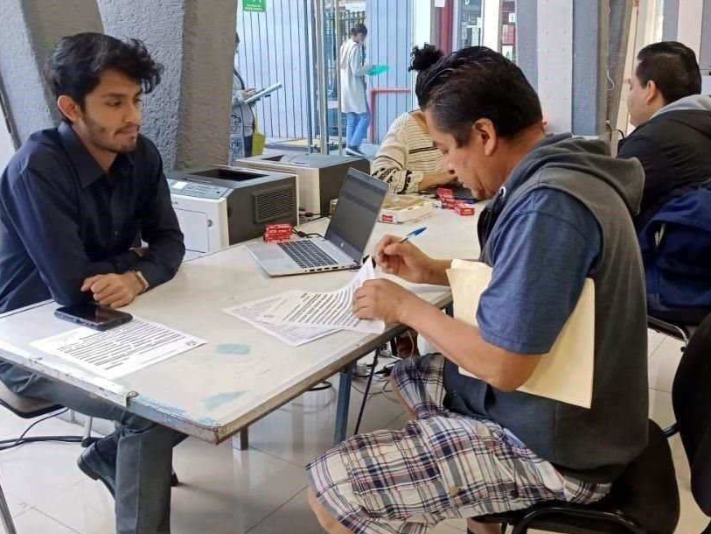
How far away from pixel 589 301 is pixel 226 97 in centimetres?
197

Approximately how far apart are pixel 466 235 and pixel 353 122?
197 inches

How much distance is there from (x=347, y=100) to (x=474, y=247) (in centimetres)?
497

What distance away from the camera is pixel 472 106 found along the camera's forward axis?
116 cm

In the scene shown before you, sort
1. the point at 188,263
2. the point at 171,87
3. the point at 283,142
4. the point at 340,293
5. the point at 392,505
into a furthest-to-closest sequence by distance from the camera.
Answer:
the point at 283,142 > the point at 171,87 > the point at 188,263 > the point at 340,293 > the point at 392,505

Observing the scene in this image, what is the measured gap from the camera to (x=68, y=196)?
5.40 feet

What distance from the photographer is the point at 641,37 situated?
5.77 metres

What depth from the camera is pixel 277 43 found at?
6642mm

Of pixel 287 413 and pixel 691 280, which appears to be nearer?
pixel 691 280

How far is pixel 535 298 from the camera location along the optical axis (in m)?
1.02

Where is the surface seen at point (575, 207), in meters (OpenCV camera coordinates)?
(0.34, -0.09, 1.02)

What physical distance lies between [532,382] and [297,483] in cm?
118

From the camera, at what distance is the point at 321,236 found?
2.14 metres

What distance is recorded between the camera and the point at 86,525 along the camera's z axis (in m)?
1.90

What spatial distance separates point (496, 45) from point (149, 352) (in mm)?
6287

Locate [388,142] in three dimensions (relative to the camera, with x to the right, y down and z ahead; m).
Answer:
(0.14, -0.52, 2.80)

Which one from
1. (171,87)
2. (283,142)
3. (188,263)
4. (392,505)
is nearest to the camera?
(392,505)

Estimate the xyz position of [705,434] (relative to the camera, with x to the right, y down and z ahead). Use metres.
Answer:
(0.64, 0.30, 1.21)

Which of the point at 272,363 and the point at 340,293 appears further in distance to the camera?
the point at 340,293

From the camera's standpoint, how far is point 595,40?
13.6 feet

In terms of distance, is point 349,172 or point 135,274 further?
point 349,172

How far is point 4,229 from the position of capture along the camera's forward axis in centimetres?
168

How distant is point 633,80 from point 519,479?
199 centimetres
